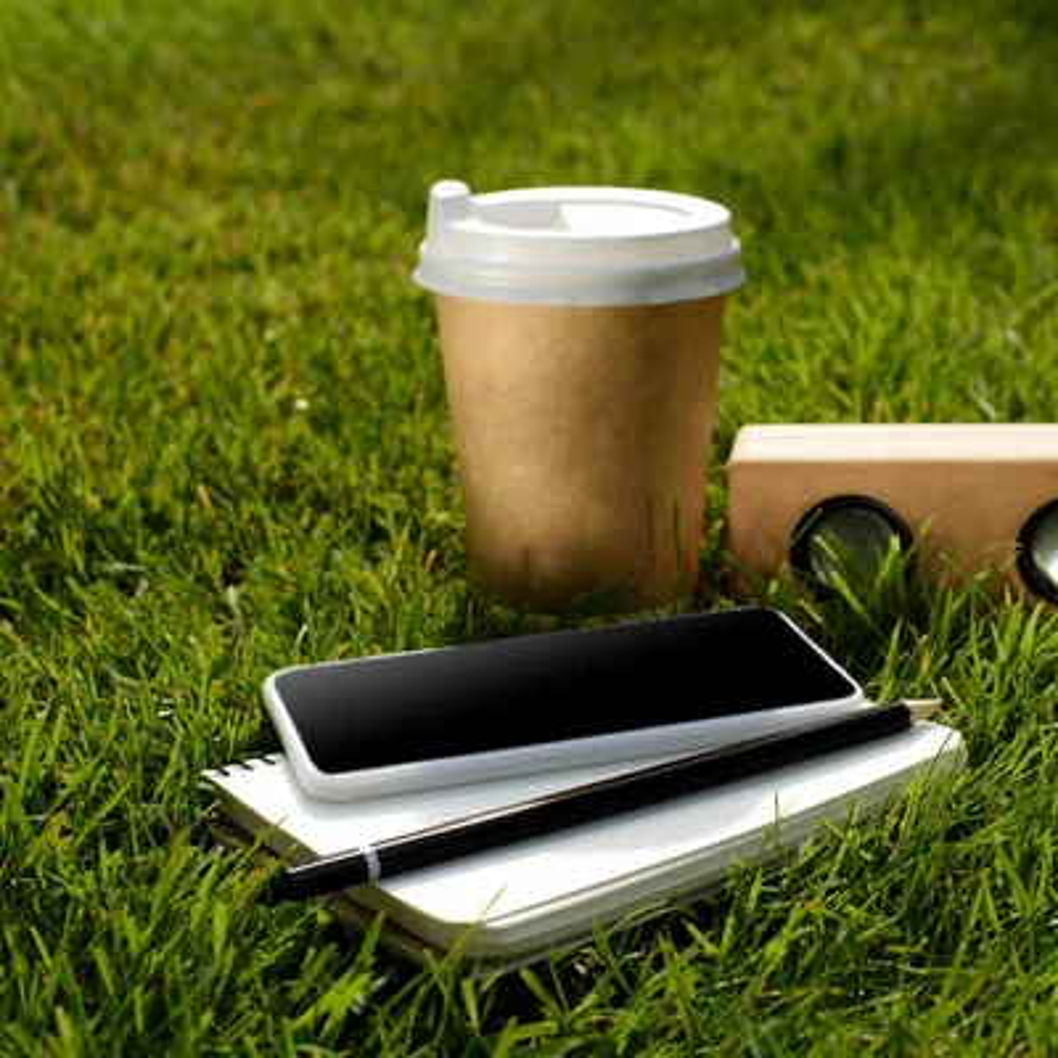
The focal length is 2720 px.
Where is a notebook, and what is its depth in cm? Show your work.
Position in the image: (569, 860)
Edges: (220, 834), (961, 765)
Size in pixels = √((961 − 220)² + (834 − 765)²) = 744 px
Real size ≈ 17.5 cm
Depth = focal length × real size / size in pixels = 2720 × 17.5 / 744 = 64.0 cm
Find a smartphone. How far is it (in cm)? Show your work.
Position in the image: (551, 702)
Edges: (281, 733), (842, 670)
Size in pixels = √((842 − 281)² + (733 − 670)²) = 565 px
Real size ≈ 14.3 cm
Depth = focal length × real size / size in pixels = 2720 × 14.3 / 565 = 68.8 cm
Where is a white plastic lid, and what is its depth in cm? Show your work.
Position in the image: (575, 247)
Edges: (419, 244), (736, 249)
Size in pixels = √((736 − 419)² + (249 − 244)²) = 317 px
Real size ≈ 8.8 cm
Depth = focal length × real size / size in pixels = 2720 × 8.8 / 317 = 75.5 cm
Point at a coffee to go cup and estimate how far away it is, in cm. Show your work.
Position in the image: (583, 382)
Edges: (572, 191), (588, 593)
Size in pixels = √((588 − 572)² + (593 − 191)²) = 402 px
Real size ≈ 11.4 cm
Depth = focal length × real size / size in pixels = 2720 × 11.4 / 402 = 77.1 cm
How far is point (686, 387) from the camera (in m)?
0.777
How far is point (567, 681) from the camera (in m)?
0.701
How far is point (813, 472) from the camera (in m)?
0.790
